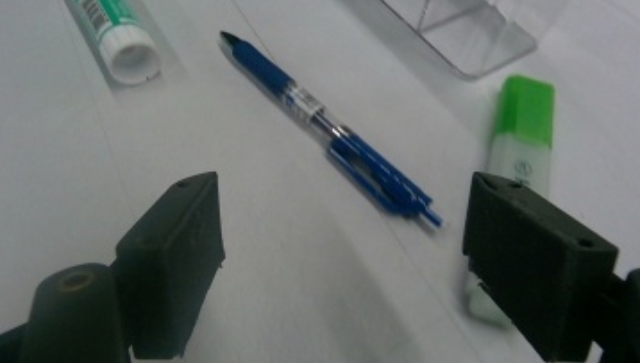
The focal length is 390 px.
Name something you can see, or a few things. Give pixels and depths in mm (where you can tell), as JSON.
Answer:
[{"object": "green-capped highlighter", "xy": [521, 145], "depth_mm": 170}, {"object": "clear divided box", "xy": [444, 8]}, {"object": "white-and-green glue stick", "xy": [109, 15], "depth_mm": 181}, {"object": "blue pen", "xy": [329, 127], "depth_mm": 174}]

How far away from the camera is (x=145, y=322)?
0.227 feet

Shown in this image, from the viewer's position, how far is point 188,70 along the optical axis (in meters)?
0.20

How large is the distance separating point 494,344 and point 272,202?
100 millimetres

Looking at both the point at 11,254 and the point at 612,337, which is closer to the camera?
the point at 612,337

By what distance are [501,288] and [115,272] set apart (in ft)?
0.26

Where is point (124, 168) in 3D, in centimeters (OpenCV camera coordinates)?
(-8.8, -0.6, 17.0)

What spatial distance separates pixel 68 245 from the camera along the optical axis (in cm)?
15.2

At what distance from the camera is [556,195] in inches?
6.89

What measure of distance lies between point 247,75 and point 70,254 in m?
0.12

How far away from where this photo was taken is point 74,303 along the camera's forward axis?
5.9 centimetres

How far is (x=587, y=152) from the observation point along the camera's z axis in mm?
188

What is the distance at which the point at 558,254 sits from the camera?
2.82 inches

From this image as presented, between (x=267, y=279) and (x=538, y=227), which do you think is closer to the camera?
(x=538, y=227)

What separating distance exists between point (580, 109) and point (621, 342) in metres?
0.17

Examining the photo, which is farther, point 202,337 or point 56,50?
point 56,50

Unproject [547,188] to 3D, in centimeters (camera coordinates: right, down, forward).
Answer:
(9.5, 0.3, 16.4)

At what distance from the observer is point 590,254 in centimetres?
6.8
